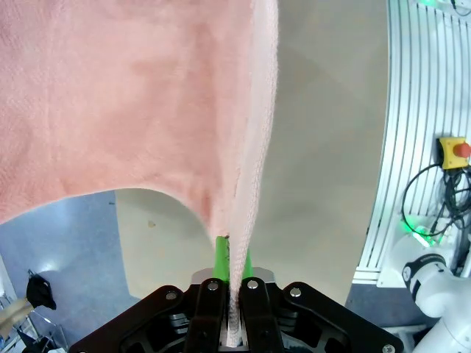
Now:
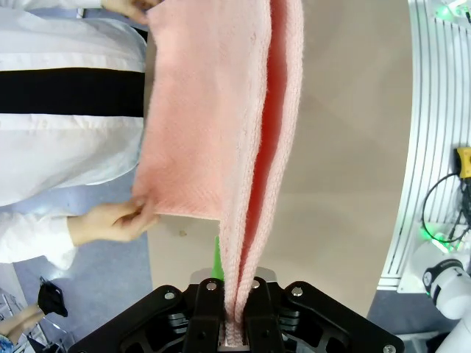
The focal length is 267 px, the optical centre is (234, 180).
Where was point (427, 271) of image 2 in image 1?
[407, 265]
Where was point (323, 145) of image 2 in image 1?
[290, 132]
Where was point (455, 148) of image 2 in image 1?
[438, 138]
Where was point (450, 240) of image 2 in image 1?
[431, 233]
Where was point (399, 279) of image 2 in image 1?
[378, 272]
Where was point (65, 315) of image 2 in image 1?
[54, 308]
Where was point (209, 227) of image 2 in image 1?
[176, 217]
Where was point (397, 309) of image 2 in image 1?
[384, 302]
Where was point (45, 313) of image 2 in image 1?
[34, 306]
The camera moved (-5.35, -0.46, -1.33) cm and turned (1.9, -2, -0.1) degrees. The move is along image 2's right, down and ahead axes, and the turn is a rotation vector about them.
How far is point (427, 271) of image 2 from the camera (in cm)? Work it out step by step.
Same point in image 1: (407, 265)
Lens distortion: too large to triangulate
Depth: about 54.8 cm
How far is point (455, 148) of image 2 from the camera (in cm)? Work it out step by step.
Same point in image 1: (438, 138)
Lens distortion: too large to triangulate
Depth: about 56.3 cm
